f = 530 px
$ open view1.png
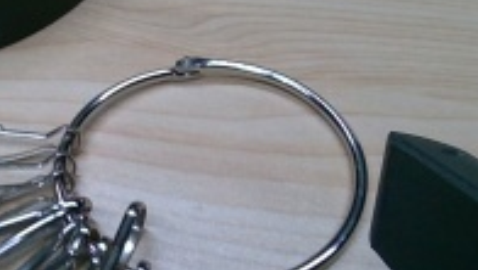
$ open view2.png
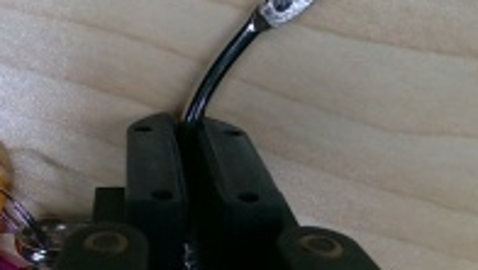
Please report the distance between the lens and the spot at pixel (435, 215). I'd say 126mm.
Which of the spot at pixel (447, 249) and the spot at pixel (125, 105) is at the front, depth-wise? The spot at pixel (125, 105) is closer.
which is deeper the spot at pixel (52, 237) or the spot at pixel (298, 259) The spot at pixel (52, 237) is the farther one.
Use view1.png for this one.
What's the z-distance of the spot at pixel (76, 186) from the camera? 151mm.
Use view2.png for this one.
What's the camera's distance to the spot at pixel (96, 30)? I'd estimate 96mm.
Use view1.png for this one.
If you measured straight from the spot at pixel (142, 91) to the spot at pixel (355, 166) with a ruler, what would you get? Around 72mm, point to point.
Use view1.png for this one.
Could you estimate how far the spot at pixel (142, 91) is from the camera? Its depth is about 179mm.
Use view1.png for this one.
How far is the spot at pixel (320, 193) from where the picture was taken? Roughly 155mm from the viewpoint.
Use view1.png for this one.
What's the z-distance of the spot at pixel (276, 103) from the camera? Somewhere near 178mm.
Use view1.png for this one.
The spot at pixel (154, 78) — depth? I'd estimate 182mm.
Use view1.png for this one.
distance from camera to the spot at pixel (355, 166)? The camera is 162mm from the spot at pixel (355, 166).
